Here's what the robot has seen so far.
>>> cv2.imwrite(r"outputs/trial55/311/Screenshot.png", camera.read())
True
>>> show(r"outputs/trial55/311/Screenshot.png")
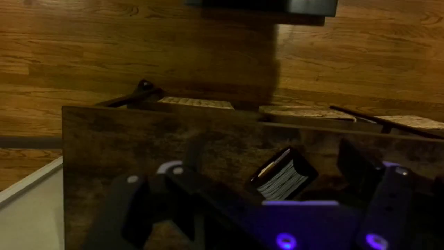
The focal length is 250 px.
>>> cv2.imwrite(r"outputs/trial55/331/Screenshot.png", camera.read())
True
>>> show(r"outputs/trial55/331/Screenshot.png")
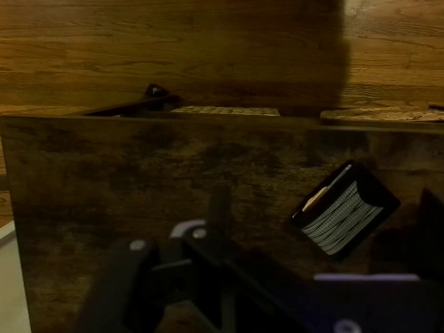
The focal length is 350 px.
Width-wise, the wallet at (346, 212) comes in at 11 cm.
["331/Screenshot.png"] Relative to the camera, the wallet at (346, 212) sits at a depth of 43 cm.
